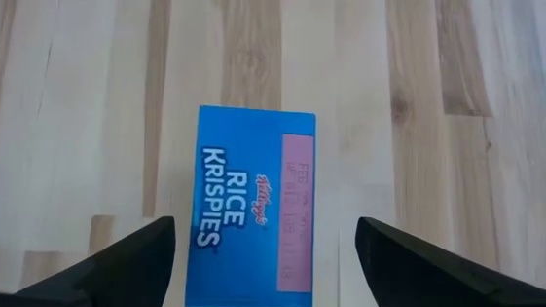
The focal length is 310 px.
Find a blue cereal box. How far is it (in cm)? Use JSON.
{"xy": [250, 245], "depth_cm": 10.6}
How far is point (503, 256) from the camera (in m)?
0.232
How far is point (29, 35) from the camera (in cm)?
24.3
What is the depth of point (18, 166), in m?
0.226
